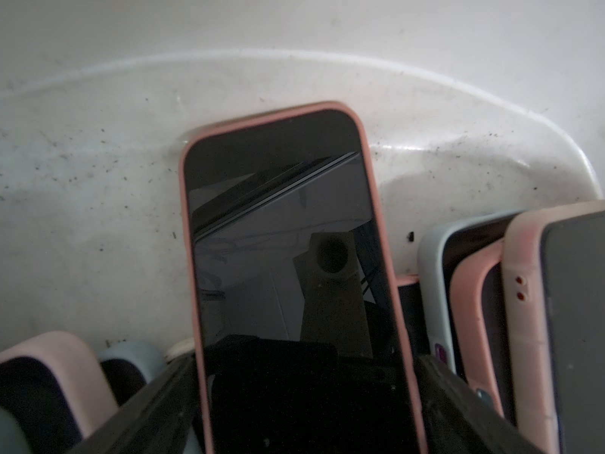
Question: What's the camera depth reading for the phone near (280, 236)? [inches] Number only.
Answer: 3.7

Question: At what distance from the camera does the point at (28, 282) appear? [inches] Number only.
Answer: 4.1

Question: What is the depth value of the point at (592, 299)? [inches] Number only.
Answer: 3.8

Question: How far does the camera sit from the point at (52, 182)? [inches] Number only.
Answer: 4.1

